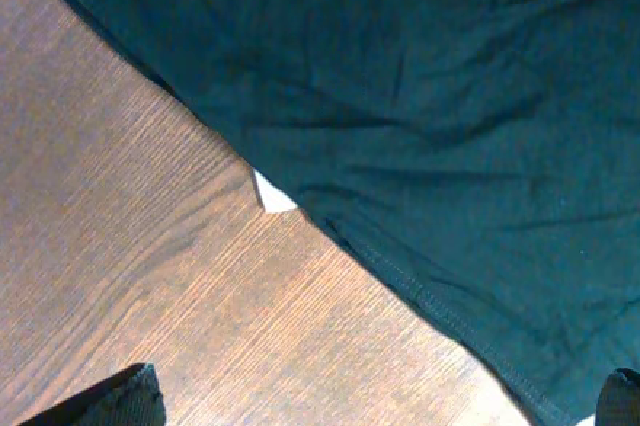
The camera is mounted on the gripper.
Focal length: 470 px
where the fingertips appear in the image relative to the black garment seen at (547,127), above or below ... Below
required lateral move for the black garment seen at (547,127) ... Right
